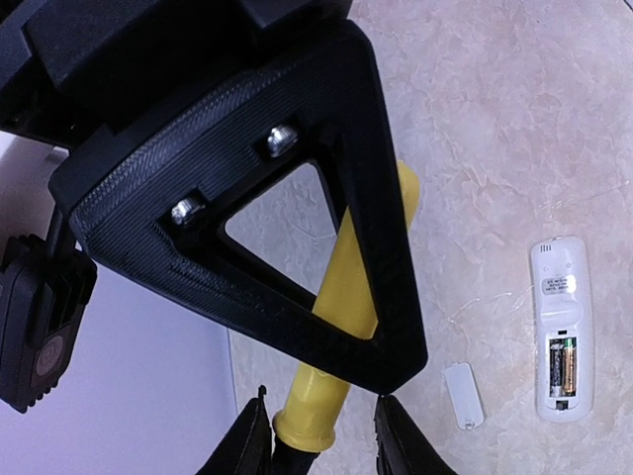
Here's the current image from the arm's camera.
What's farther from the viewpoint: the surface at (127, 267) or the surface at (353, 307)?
surface at (353, 307)

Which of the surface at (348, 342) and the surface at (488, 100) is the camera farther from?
surface at (488, 100)

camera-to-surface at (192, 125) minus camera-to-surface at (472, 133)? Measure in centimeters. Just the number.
-24.5

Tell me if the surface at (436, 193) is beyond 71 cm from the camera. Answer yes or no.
no

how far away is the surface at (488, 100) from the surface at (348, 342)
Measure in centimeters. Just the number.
30.1

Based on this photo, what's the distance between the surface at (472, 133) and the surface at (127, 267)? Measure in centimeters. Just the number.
31.9

